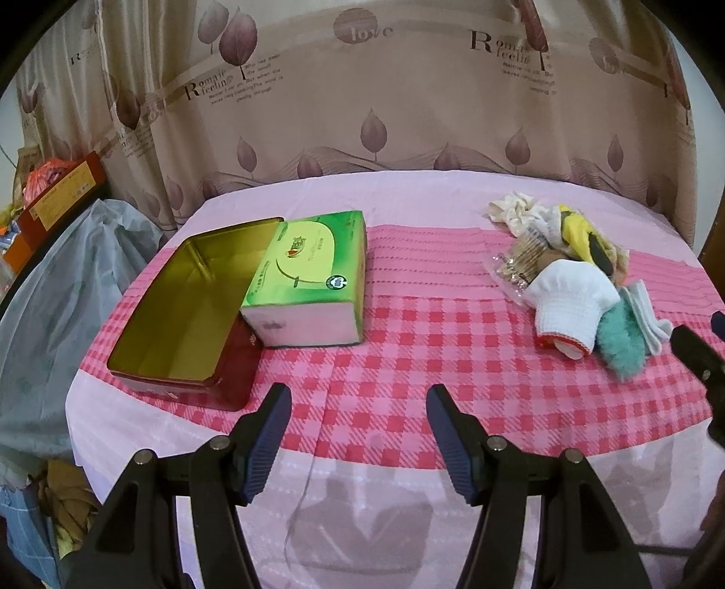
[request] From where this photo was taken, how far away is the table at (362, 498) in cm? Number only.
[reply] 15.5
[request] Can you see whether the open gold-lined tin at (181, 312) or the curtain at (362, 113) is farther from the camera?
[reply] curtain
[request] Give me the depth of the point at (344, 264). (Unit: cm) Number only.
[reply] 22.2
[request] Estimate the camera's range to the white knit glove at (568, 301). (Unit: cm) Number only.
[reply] 18.9
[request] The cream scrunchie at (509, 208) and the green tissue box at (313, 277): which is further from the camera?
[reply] cream scrunchie
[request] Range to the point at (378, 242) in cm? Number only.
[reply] 34.0
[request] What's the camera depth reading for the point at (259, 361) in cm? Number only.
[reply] 24.6
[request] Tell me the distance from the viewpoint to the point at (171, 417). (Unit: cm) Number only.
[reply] 21.3
